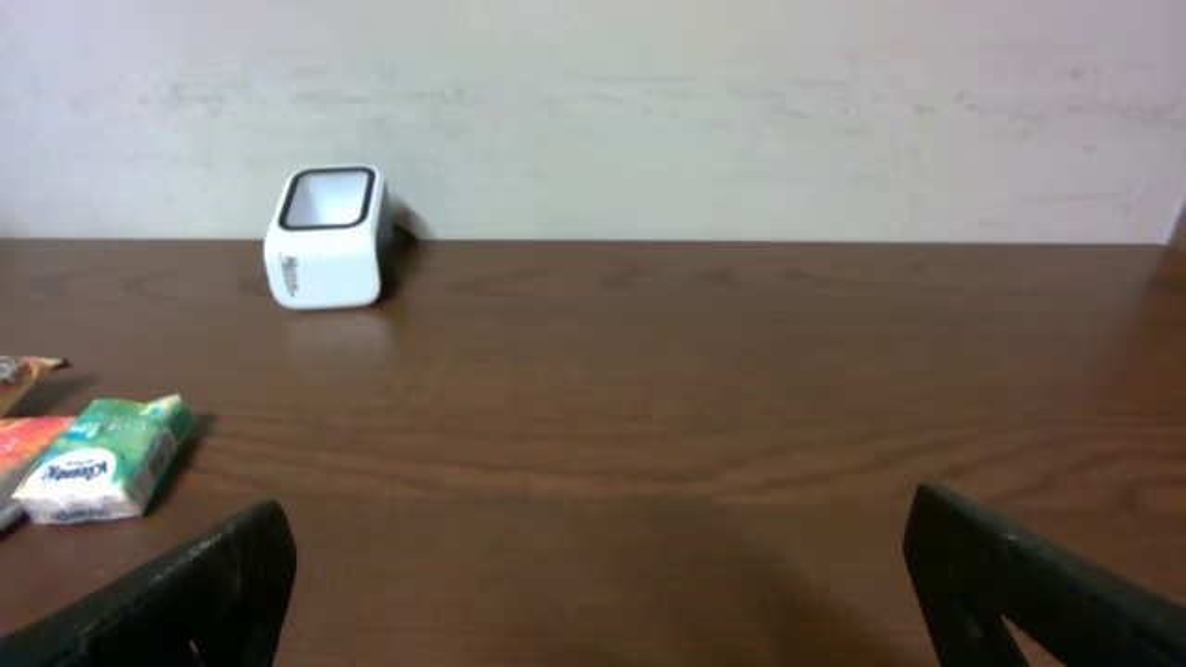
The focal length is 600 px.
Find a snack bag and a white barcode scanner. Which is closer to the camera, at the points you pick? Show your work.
Snack bag: at (97, 475), depth ~ 29.4 cm
White barcode scanner: at (330, 232), depth ~ 47.0 cm
Compare the depths: 29.4 < 47.0
Answer: snack bag
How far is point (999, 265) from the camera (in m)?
0.56
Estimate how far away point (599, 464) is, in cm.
34.3
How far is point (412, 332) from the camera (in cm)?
46.9
